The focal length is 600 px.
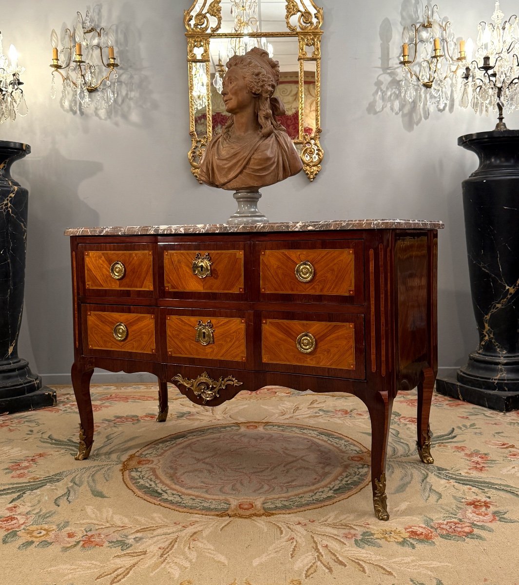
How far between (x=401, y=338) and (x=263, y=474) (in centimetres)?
87

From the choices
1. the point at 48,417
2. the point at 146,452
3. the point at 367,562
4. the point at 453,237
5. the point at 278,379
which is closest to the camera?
the point at 367,562

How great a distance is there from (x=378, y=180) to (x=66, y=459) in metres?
2.69

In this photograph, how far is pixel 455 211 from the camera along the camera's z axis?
13.8ft

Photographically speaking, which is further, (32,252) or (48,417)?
(32,252)

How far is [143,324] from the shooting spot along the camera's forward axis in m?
2.60

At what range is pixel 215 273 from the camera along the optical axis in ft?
7.90

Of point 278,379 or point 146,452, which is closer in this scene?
point 278,379

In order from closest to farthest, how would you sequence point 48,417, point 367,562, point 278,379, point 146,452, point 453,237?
point 367,562, point 278,379, point 146,452, point 48,417, point 453,237

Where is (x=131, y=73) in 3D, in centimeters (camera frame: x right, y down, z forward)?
(-89, -152, 419)

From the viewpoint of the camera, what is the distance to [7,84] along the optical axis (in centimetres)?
392

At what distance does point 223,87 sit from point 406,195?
1892 millimetres

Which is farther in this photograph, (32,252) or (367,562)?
(32,252)

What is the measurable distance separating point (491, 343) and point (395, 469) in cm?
147

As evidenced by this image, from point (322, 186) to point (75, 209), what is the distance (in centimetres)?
176

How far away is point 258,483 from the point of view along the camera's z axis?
2518 mm

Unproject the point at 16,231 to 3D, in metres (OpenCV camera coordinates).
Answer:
(-1.50, -0.38, 3.71)

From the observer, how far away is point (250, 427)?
10.9 ft

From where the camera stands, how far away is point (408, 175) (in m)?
4.16

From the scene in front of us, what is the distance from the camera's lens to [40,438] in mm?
3172

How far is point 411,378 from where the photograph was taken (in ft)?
8.05

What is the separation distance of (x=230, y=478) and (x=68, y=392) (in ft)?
6.57

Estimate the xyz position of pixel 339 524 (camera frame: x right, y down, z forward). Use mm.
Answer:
(284, 823, 2139)
